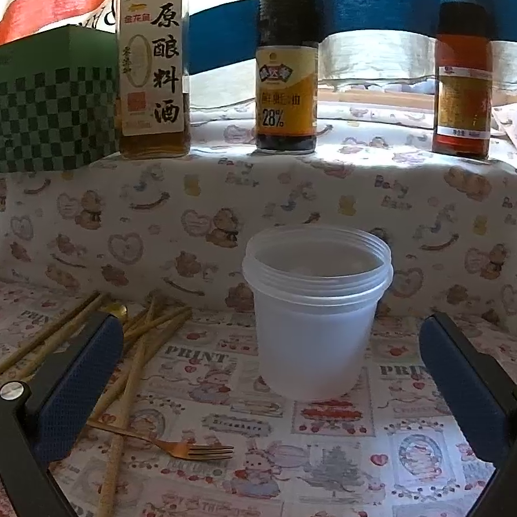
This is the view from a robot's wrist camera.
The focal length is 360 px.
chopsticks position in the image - 134,366
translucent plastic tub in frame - yes
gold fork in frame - yes
